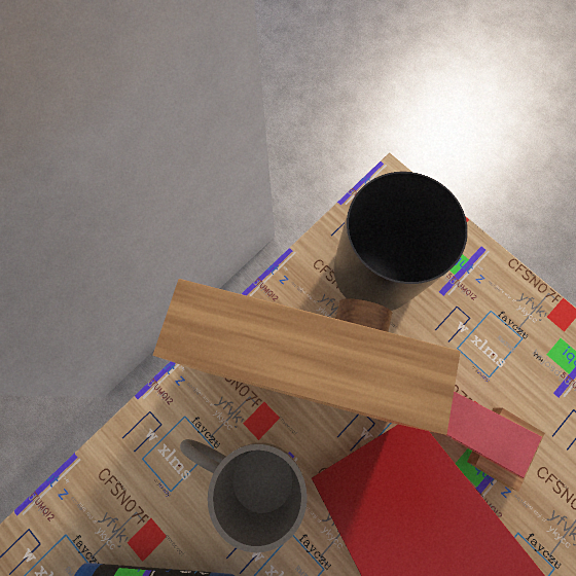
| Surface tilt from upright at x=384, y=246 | 90° |
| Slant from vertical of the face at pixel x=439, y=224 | 1° |
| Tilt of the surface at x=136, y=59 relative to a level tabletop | 90° |
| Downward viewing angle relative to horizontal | 76° |
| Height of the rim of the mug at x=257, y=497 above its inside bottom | 7.6 centimetres |
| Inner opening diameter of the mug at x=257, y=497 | 7.2 centimetres |
